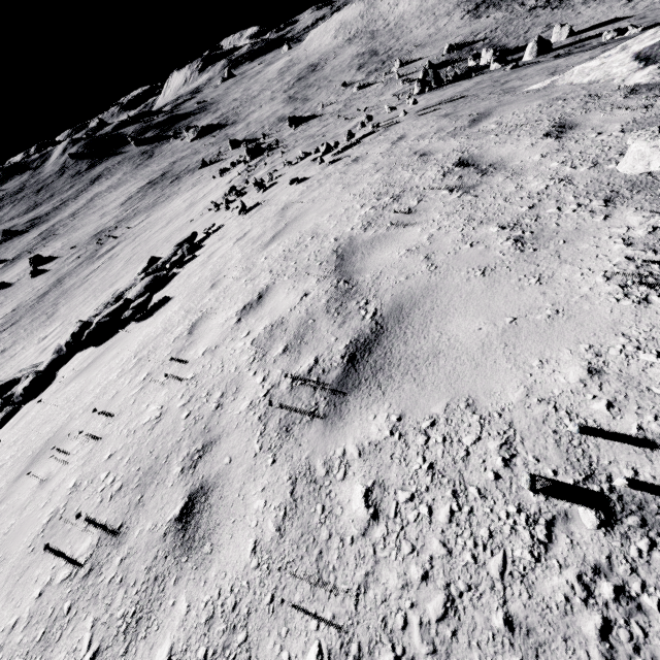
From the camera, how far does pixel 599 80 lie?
500cm

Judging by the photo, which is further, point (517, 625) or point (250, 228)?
point (250, 228)

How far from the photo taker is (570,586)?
3.36 feet

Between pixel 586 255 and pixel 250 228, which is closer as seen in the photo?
pixel 586 255

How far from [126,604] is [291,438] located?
113cm

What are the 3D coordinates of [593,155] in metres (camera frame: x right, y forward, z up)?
(2.43, 3.05, 1.61)

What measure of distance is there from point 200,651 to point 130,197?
62.2 m

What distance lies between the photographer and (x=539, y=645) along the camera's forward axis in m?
0.96

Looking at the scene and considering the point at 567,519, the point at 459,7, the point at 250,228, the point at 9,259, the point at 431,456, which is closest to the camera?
the point at 567,519

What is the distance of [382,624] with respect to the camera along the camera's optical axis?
1.16 meters

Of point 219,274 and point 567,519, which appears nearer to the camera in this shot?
point 567,519

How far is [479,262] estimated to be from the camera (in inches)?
97.7

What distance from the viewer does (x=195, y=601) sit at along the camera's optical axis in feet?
5.00

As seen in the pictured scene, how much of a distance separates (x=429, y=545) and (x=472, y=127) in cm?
636

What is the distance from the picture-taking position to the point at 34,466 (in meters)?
3.55

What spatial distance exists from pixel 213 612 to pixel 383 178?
556 centimetres

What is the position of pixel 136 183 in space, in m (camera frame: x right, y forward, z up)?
(-34.33, 58.59, 26.09)

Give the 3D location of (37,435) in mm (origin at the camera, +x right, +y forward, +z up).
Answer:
(-3879, 4379, -1403)

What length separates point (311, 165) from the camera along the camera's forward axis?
36.6 ft

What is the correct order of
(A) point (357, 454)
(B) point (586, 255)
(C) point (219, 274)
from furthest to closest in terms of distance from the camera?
(C) point (219, 274), (B) point (586, 255), (A) point (357, 454)

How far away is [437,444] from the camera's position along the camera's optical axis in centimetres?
156

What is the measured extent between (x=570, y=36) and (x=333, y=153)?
2977cm

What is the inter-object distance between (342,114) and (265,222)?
110 feet
